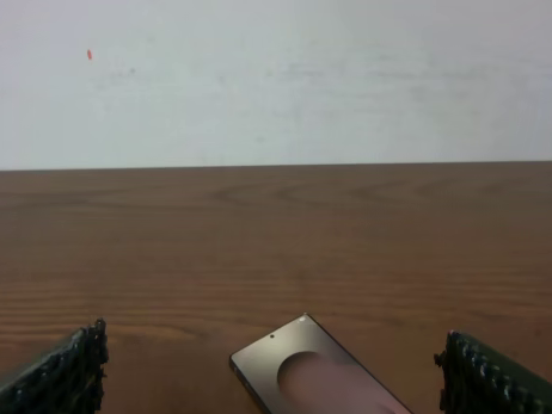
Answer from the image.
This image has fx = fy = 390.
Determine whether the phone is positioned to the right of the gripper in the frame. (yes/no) Yes.
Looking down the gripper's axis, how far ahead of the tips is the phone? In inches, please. Something like 4.5 inches.
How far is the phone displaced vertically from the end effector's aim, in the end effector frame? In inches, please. Moving 6.1 inches down aligns it.
